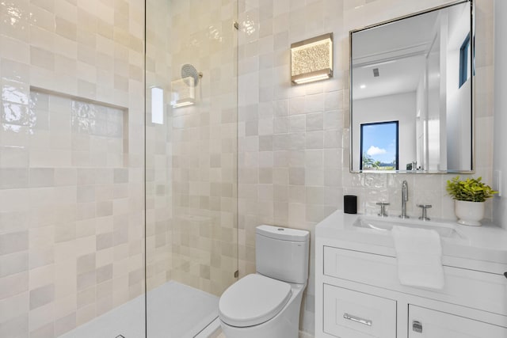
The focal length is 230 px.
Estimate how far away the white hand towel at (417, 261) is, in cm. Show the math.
Endpoints: (417, 227), (417, 287)
Real size: about 23.3 cm
Size in pixels = 287 - 227 = 60 px
Distance = focal length * real size / size in pixels = 230 * 23.3 / 60 = 89.3 cm
